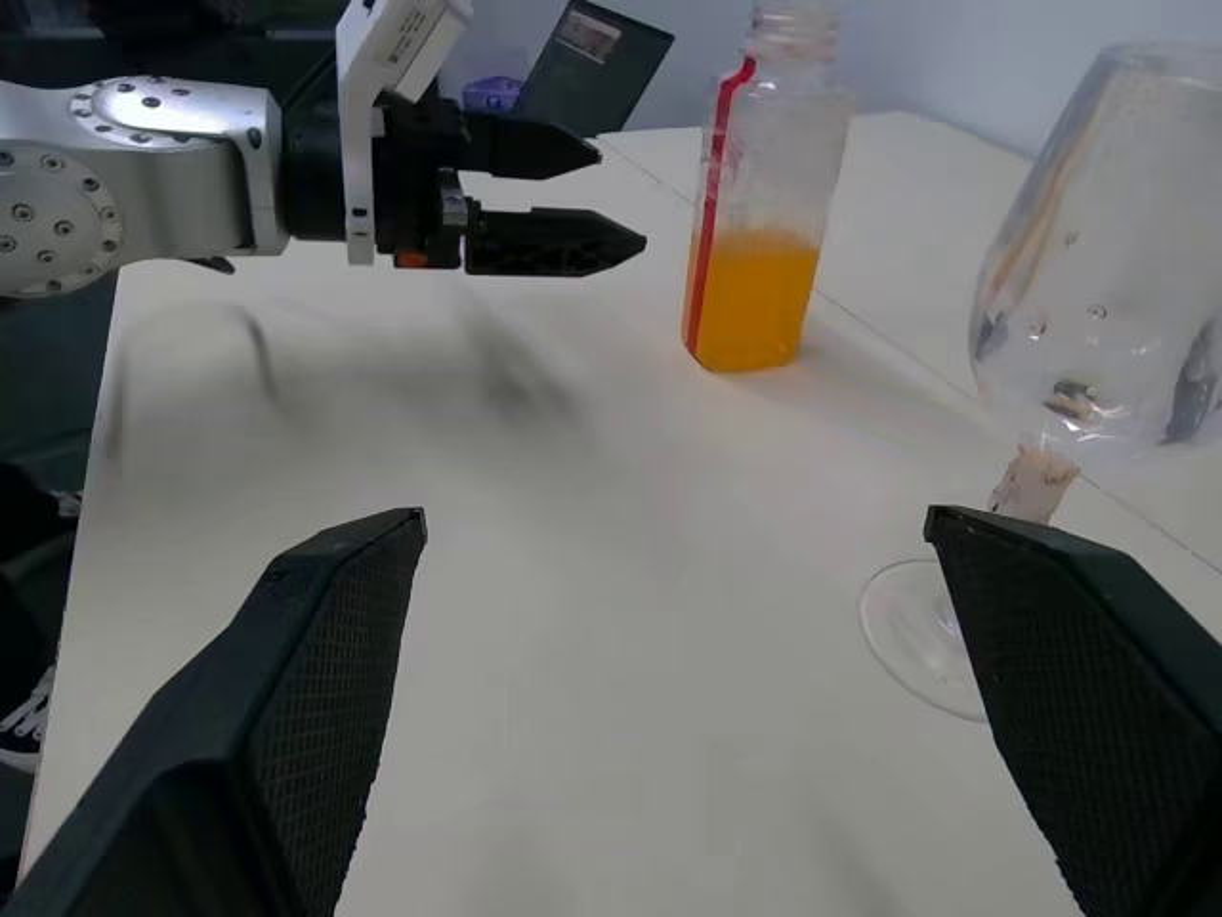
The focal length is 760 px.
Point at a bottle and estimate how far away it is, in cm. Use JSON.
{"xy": [778, 125], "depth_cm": 30.5}
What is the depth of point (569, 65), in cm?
104.9
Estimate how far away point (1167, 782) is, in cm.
6.2
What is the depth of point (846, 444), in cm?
33.4
